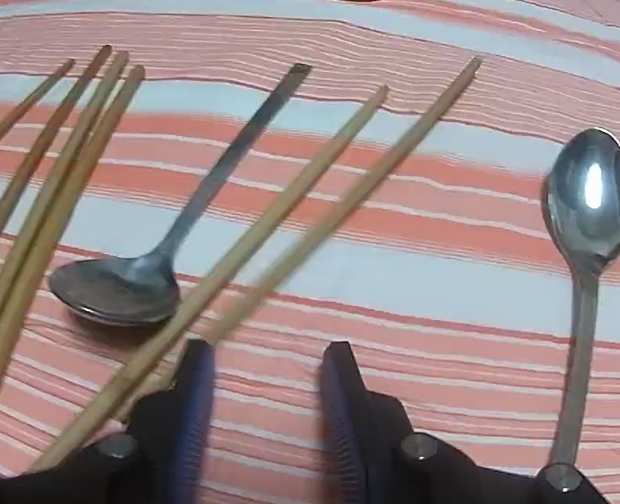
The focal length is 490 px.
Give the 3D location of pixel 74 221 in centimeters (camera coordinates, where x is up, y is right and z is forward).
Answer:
(1.0, -8.5, 16.0)

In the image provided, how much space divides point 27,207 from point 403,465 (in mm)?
161

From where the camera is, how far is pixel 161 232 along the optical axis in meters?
0.160

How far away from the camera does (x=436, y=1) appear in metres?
0.309

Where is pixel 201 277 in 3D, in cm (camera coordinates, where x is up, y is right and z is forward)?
(-0.8, -3.4, 14.9)

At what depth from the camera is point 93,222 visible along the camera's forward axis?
16.1 cm

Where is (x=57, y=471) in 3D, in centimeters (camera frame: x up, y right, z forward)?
(-3.7, -4.1, 6.6)

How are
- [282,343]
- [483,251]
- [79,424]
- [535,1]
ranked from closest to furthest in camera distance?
[79,424], [282,343], [483,251], [535,1]

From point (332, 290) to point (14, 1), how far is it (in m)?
0.364

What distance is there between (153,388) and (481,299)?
10.4 centimetres

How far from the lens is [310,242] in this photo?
0.162 m

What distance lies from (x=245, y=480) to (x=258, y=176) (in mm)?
110

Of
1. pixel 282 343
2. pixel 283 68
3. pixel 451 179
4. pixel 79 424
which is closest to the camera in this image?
pixel 79 424

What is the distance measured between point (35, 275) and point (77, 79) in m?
0.131

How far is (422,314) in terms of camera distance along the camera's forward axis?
0.480 feet

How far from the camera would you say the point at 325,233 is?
165 millimetres

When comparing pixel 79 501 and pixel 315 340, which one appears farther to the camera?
pixel 315 340

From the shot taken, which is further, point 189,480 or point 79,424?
point 79,424

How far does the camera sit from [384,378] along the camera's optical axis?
0.434 ft

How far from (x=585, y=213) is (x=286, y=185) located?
11.6cm

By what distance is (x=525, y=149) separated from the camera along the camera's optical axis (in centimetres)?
20.4

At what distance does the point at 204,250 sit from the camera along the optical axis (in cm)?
15.6

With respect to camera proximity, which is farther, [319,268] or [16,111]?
[16,111]
